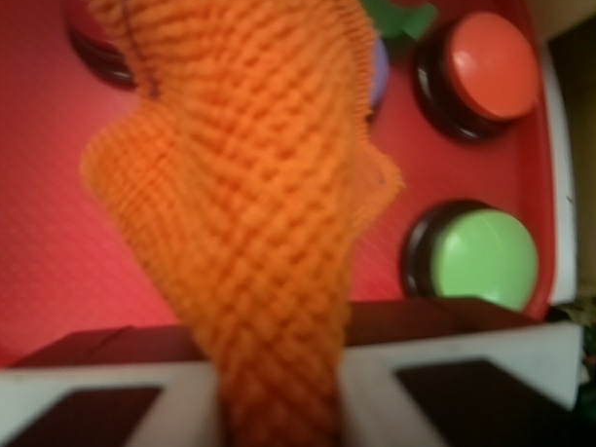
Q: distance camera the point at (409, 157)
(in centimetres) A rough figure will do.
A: 22cm
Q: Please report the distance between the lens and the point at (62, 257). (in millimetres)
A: 174mm
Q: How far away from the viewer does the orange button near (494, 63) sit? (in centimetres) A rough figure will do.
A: 19cm
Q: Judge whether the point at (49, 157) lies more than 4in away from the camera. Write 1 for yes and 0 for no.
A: 1
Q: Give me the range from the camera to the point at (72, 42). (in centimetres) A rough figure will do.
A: 17cm
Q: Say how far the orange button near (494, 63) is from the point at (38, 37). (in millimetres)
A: 281mm
